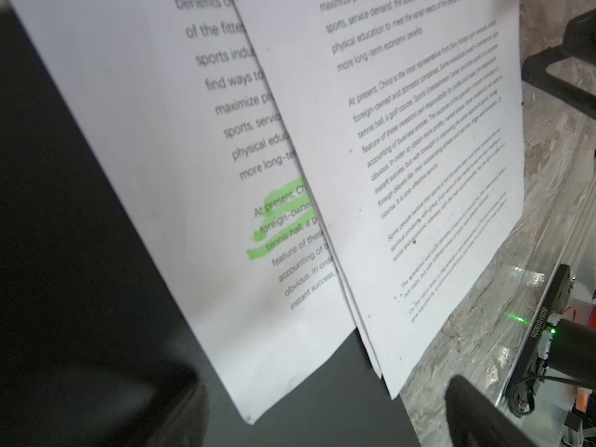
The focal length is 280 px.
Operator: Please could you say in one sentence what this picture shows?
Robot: It shows a close view of overlapping printed pages on a dark surface, with some of the text highlighted in green.
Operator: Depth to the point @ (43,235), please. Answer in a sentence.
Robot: It's 7.3 cm away.
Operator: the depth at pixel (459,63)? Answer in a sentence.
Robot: It's about 15.7 cm away.
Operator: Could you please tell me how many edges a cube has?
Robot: Twelve edges
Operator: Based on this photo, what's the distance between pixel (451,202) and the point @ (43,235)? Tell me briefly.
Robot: About 19.0 cm, straight-line.
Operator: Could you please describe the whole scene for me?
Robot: Printed sheets of paper lie overlapping on a dark, flat surface, and one of them has lines marked in green highlighter. To the right, a greyish, marbled floor is visible along with some dark equipment, a cable and a small green light. Blurry dark shapes, probably the gripper's fingers, show at the bottom edge.
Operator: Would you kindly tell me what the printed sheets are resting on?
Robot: A dark, flat surface
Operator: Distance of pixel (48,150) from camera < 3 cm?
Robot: no
